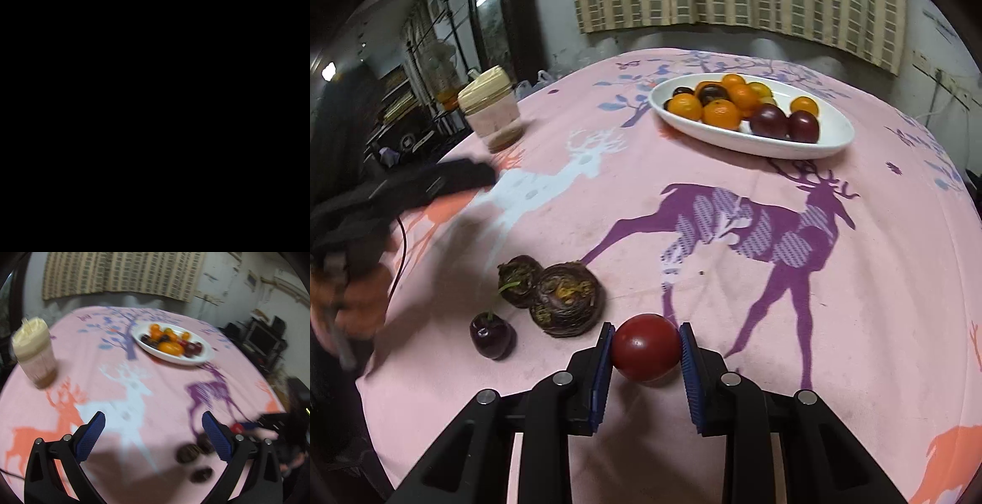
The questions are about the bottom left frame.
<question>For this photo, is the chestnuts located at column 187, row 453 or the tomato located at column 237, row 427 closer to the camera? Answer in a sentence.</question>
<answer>The chestnuts are closest.</answer>
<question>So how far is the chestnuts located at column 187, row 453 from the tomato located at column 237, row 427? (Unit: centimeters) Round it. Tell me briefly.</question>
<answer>About 10 cm.</answer>
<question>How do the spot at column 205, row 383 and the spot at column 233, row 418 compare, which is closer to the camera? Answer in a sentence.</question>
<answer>I'd say the spot at column 233, row 418.</answer>
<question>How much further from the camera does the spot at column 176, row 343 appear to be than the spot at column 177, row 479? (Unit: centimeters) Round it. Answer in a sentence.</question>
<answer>It's 21 cm farther away.</answer>
